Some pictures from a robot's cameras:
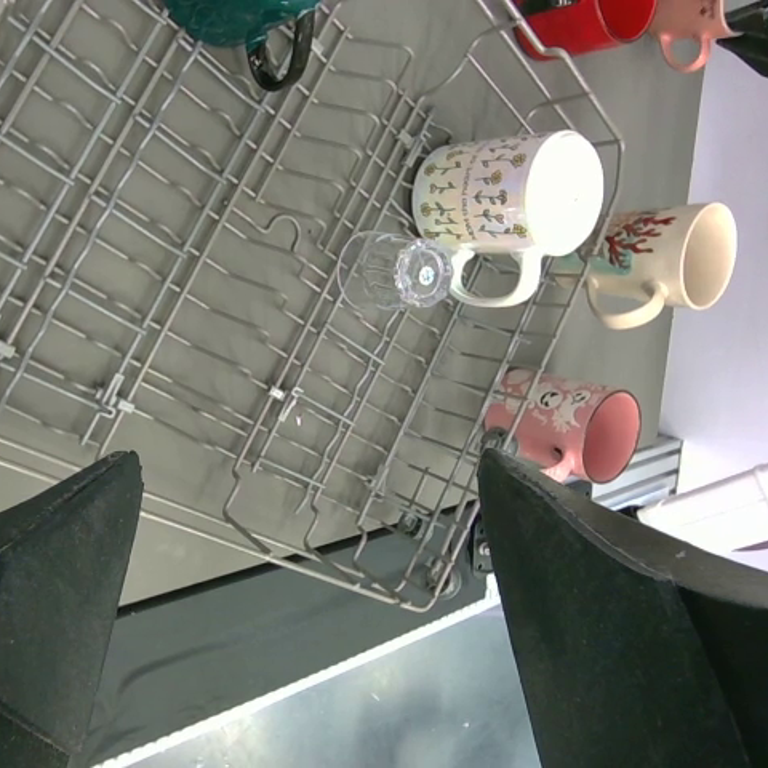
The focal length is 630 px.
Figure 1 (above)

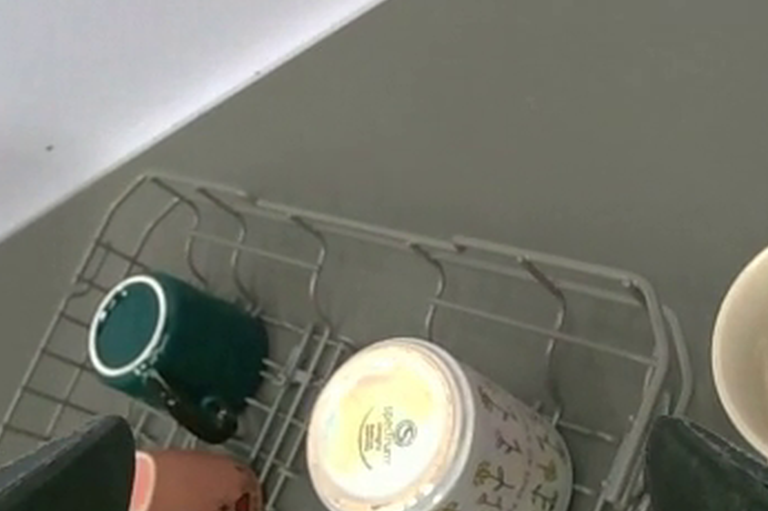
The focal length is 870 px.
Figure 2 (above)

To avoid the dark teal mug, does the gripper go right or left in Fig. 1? right
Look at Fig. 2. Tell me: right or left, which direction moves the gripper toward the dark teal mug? left
